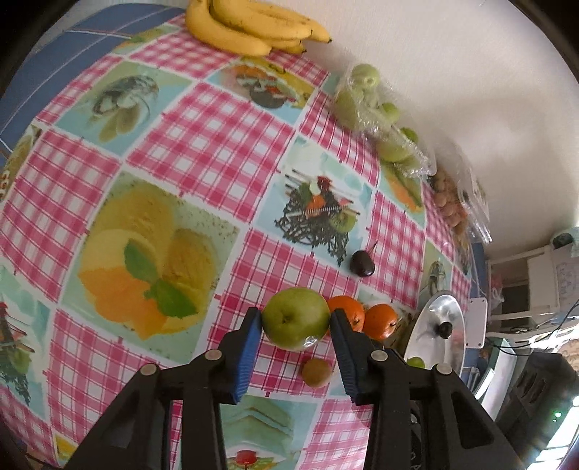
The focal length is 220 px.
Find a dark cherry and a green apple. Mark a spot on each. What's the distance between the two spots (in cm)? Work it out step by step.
Dark cherry: at (362, 266), depth ≈ 20.9 cm
Green apple: at (296, 315), depth ≈ 10.9 cm
Gap in the image plane ≈ 6.8 cm
Depth gap = 20.9 - 10.9 = 10.0 cm
Straight-line distance = sqrt(gap in the image plane^2 + depth gap^2) = sqrt(6.8^2 + 10.0^2) = 12.1 cm
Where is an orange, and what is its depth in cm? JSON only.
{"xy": [350, 306], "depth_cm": 17.8}
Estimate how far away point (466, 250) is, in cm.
42.6
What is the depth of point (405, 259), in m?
0.28
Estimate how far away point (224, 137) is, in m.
0.18
